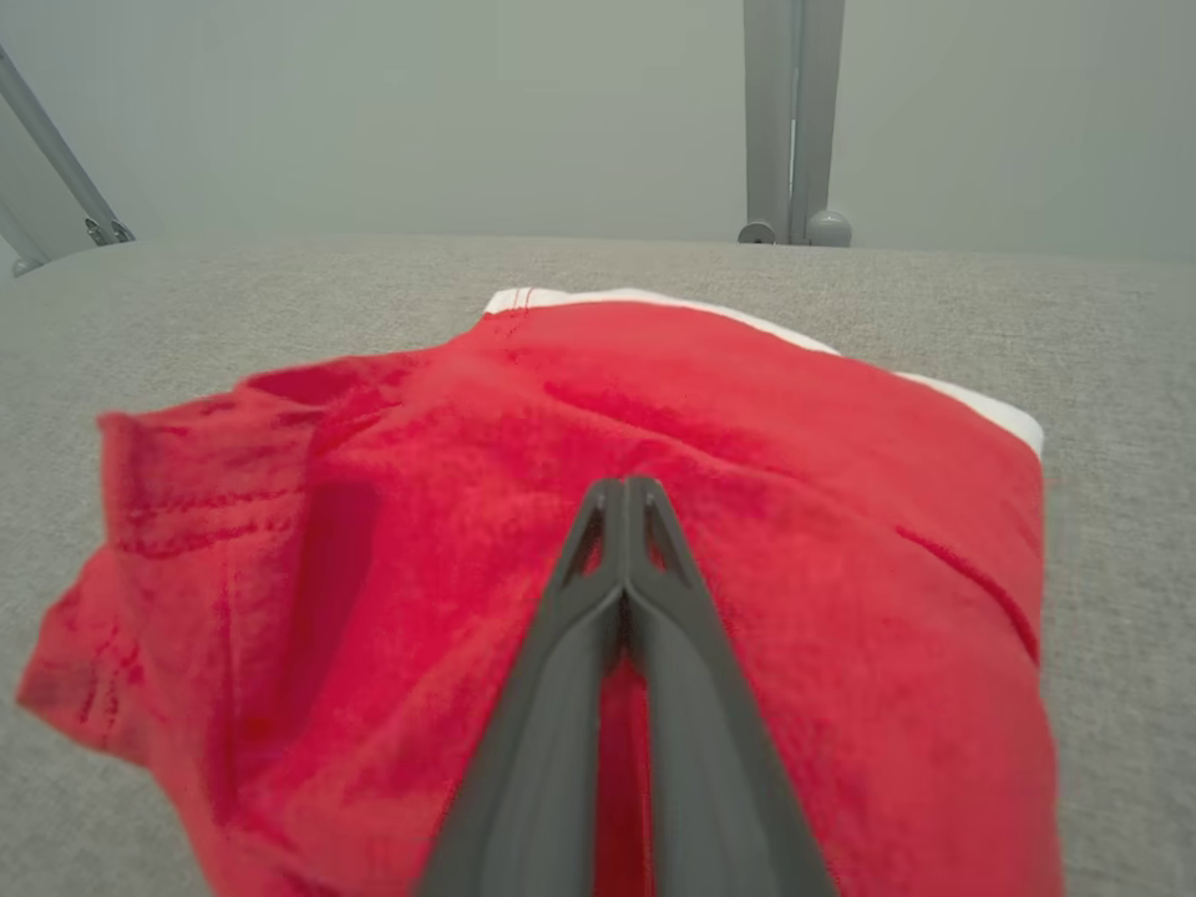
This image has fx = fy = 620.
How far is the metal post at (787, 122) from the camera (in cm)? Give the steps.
Real size ≈ 7.1 cm
Endpoints: (745, 122), (835, 122)
Size in pixels = 835 − 745 = 90 px
Distance from the camera = focal length × real size / size in pixels = 620 × 7.1 / 90 = 48.9 cm
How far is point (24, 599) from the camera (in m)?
0.189
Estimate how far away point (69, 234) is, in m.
0.929
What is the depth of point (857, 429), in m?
0.128
